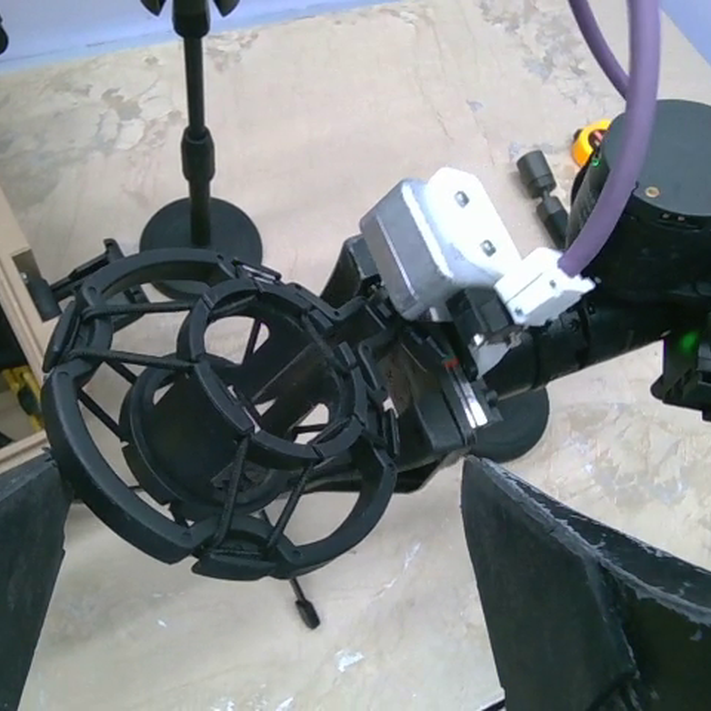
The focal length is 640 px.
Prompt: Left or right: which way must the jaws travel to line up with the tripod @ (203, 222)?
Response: Left

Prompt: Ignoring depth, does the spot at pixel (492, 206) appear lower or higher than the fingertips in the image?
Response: Higher

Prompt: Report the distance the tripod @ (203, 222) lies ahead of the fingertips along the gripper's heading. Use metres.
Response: 0.362 m

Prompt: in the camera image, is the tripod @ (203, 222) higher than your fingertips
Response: Yes

